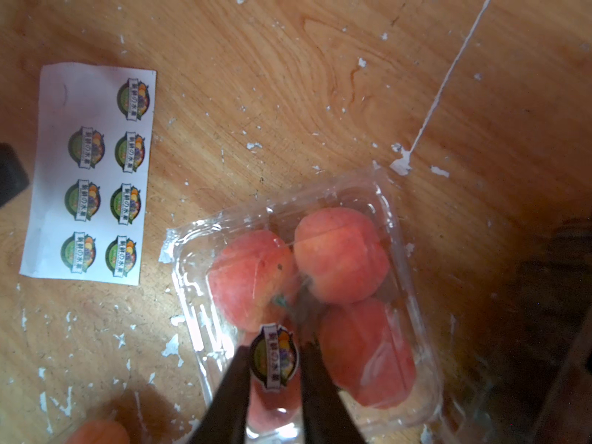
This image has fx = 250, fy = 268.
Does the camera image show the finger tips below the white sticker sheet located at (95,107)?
Yes.
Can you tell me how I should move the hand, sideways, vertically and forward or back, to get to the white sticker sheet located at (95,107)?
111 millimetres left, 76 millimetres up and 99 millimetres forward.
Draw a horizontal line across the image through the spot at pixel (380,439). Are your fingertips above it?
Yes.
